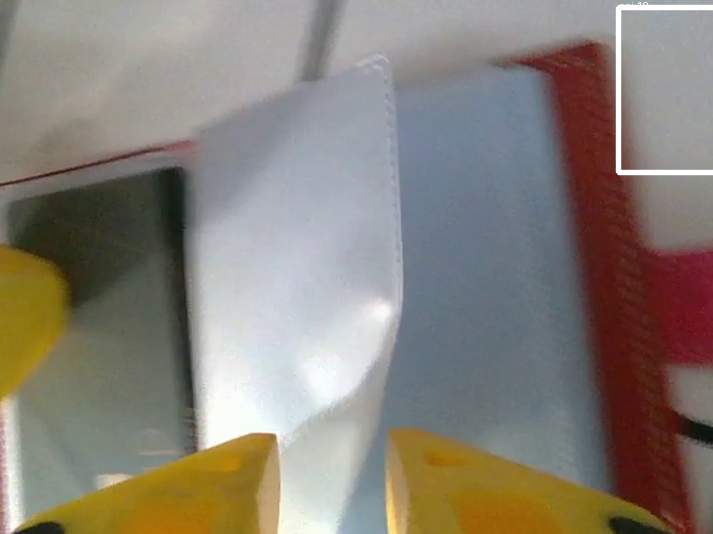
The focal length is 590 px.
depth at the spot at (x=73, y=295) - 14.0 centimeters
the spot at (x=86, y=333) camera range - 13.7 centimeters
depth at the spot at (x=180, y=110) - 14.4 centimeters
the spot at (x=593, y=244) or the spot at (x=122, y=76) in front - The spot at (x=593, y=244)
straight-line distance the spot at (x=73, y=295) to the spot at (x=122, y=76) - 5.9 centimeters
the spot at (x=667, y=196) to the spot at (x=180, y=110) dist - 11.0 centimeters
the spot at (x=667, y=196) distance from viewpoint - 11.4 centimeters
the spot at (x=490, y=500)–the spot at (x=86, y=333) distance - 10.5 centimeters
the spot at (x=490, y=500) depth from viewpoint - 7.2 centimeters
